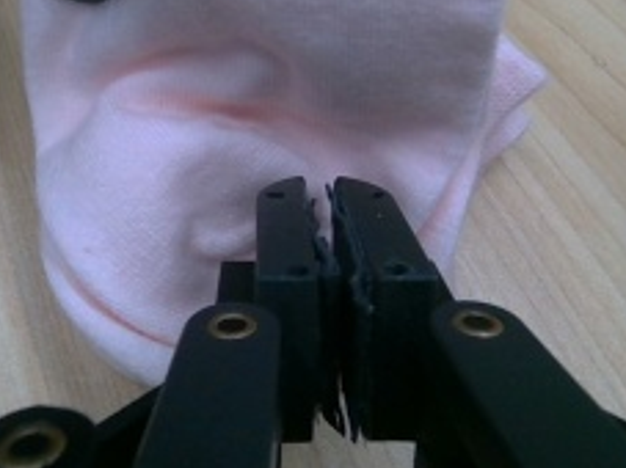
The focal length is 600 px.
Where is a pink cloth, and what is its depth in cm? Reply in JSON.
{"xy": [296, 53], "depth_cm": 8.5}
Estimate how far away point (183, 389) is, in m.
0.05
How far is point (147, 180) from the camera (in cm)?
9.1
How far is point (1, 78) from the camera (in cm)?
13.2
